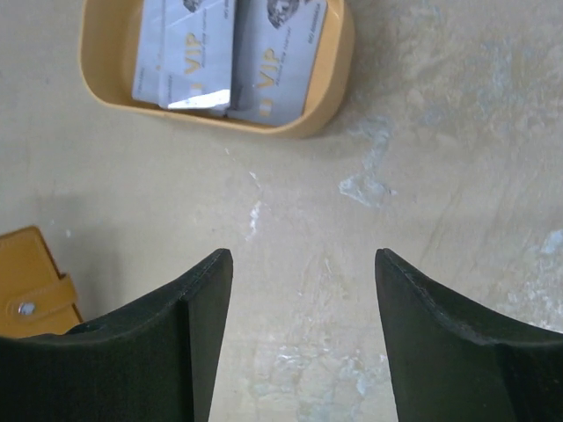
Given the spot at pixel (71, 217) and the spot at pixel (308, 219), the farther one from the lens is the spot at pixel (71, 217).
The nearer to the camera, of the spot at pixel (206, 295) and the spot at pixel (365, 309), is the spot at pixel (206, 295).
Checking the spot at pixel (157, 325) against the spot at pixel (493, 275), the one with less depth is the spot at pixel (157, 325).
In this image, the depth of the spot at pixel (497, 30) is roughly 8.3 inches.
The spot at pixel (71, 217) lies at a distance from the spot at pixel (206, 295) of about 11.4 inches.
